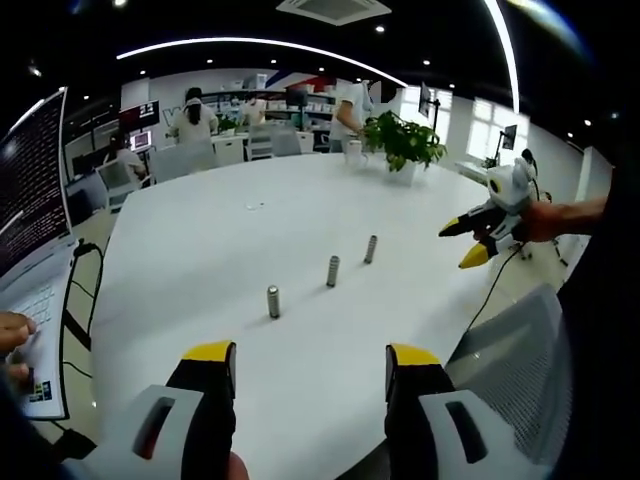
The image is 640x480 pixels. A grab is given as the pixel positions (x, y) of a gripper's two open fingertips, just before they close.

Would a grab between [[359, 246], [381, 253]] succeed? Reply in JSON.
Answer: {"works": true}

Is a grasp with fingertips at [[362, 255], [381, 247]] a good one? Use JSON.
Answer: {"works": true}

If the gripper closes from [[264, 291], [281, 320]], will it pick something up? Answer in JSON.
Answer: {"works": true}

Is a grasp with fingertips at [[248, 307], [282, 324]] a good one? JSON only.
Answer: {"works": false, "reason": "misses"}

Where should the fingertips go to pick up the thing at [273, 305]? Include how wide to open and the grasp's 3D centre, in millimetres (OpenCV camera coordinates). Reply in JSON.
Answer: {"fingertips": [[258, 297], [291, 312]], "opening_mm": 53, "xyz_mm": [-55, 75, 276]}

